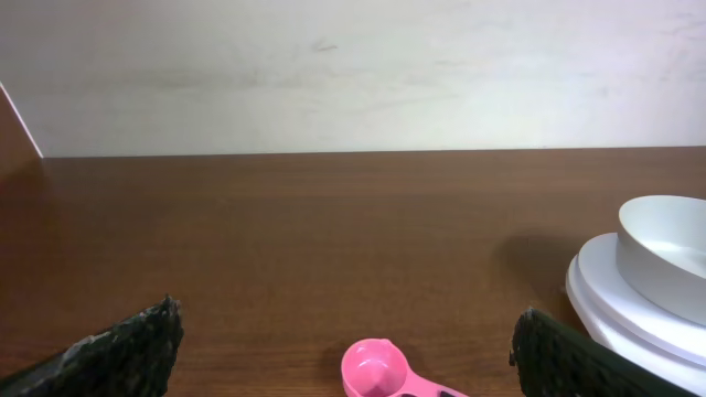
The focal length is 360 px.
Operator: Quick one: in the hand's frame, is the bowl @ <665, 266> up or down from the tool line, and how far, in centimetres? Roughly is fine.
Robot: 7 down
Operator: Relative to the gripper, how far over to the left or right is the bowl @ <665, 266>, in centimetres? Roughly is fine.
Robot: 21 to the right
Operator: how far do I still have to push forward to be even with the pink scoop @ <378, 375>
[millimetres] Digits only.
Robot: 106
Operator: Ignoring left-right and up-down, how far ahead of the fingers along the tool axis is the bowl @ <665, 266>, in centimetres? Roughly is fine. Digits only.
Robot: 13
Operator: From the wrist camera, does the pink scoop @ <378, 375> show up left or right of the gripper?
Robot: right
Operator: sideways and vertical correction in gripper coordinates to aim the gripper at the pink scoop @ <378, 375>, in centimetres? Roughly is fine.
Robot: 2 to the right / 16 down
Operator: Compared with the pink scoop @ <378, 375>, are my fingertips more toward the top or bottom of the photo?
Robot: top
